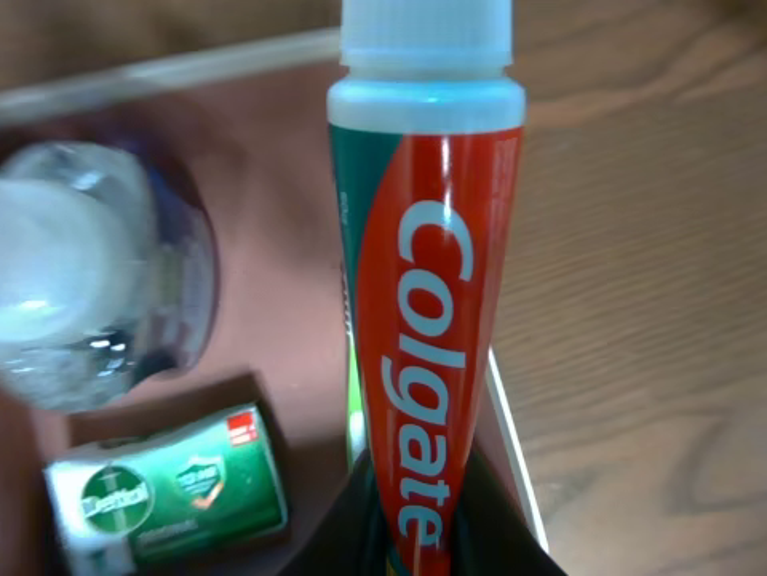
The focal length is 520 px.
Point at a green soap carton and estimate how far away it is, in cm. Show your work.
Position in the image: (166, 495)
Edge pixels: (59, 522), (273, 464)
Size in pixels = √((273 - 59)² + (522 - 464)²) = 222 px
Physical size ≈ 8.6 cm
Depth = focal length · physical size / size in pixels = 520 · 8.6 / 222 = 20.1 cm
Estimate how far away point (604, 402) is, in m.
0.28
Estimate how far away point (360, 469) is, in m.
0.08
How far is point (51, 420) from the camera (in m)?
0.23
